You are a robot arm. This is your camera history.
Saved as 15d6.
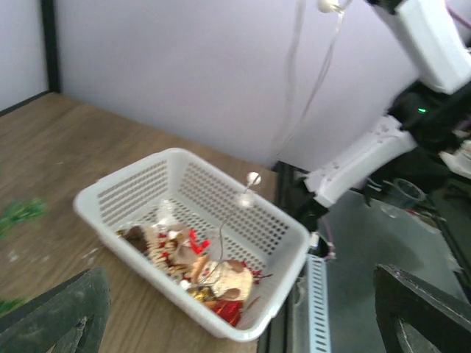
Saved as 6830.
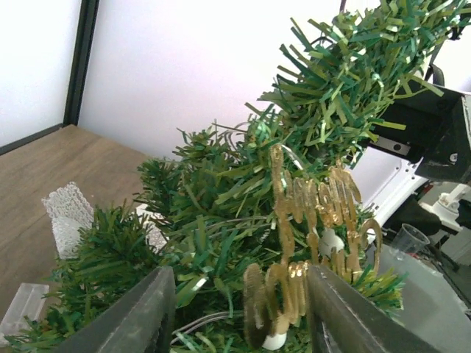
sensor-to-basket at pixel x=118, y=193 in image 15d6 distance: 51.9 centimetres
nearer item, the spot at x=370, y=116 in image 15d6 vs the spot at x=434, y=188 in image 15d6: the spot at x=370, y=116 in image 15d6
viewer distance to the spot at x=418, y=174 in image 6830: 23.4 centimetres
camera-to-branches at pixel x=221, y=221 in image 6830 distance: 12.8 centimetres
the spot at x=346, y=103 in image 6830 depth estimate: 13.1 centimetres
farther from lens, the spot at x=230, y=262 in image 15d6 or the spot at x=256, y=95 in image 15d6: the spot at x=256, y=95 in image 15d6
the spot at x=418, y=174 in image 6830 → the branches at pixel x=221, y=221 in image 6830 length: 18.9 centimetres
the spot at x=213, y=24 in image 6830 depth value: 73.8 centimetres
